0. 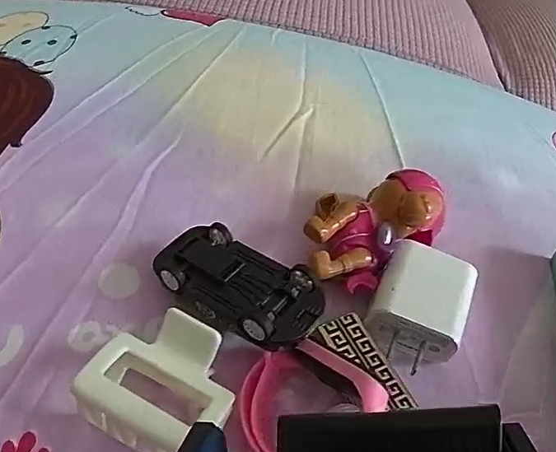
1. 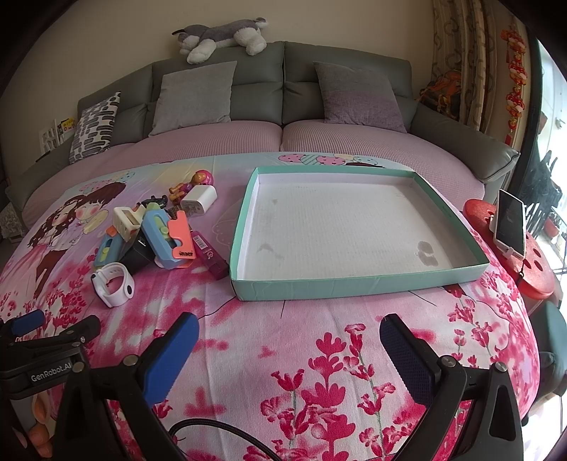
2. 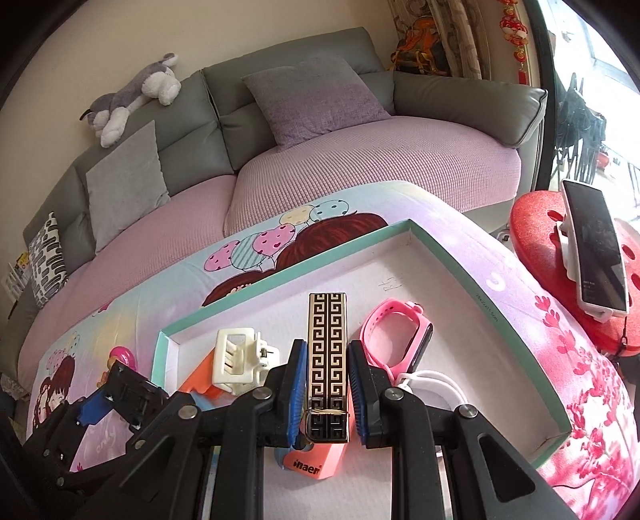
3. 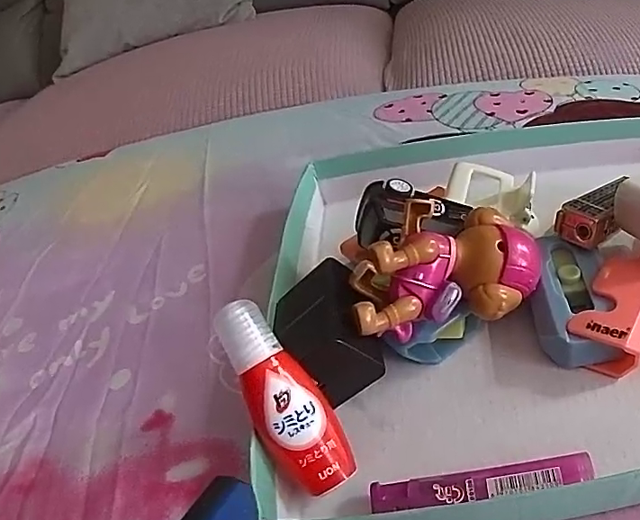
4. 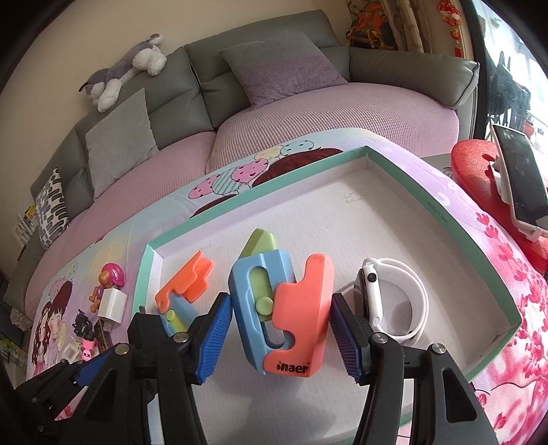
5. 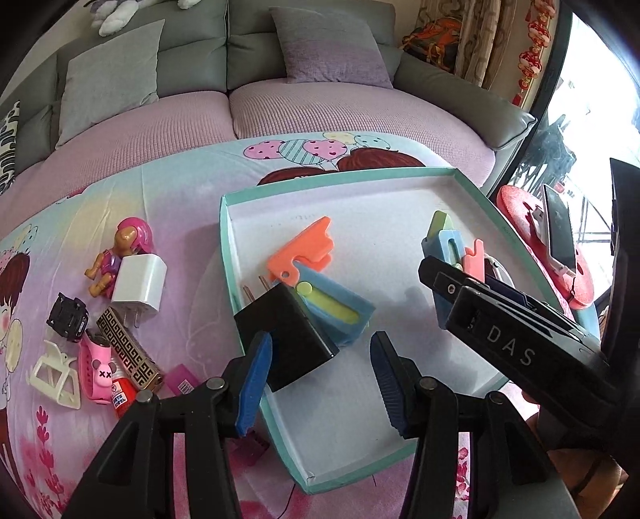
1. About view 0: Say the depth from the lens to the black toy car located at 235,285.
The black toy car located at 235,285 sits about 19.7cm away.
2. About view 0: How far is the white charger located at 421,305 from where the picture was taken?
Somewhere near 20.7cm.
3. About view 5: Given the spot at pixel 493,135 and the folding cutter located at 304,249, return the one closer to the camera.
The folding cutter located at 304,249 is the nearer one.
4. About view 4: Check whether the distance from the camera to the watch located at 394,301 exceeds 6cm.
yes
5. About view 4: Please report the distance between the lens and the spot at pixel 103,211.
Close to 52.1cm.
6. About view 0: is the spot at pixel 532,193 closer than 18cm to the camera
no
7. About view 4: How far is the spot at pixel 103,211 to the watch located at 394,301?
About 78.6cm apart.
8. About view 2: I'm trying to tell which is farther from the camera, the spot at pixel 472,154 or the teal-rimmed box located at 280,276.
The farther one is the spot at pixel 472,154.
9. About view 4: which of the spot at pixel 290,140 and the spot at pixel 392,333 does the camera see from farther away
That would be the spot at pixel 290,140.
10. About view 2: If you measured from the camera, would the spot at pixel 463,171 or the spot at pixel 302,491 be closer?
That would be the spot at pixel 302,491.
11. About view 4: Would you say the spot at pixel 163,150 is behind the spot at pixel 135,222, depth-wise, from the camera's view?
yes
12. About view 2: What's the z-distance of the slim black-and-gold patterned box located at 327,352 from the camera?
Maybe 11.5cm.
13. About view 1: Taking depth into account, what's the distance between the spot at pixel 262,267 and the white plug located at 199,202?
The distance is about 14.5cm.
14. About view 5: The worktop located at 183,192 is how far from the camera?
I'd say 24.1cm.
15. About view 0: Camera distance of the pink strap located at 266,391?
Estimated at 18.8cm.
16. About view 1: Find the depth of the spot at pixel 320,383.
Close to 13.6cm.
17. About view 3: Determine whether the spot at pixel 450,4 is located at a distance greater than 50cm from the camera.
yes
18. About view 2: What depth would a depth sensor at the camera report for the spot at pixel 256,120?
73.5cm.
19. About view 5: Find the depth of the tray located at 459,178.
Roughly 26.9cm.
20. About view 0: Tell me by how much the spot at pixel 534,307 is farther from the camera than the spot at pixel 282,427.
Roughly 13.3cm farther from the camera.
